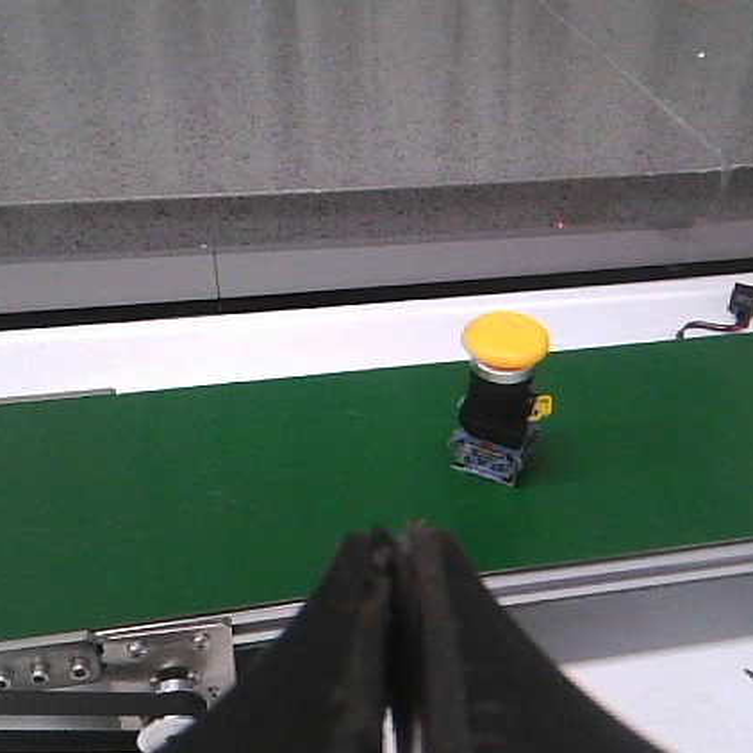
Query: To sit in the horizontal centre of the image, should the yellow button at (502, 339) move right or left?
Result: Left.
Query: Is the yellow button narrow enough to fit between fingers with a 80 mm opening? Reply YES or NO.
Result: YES.
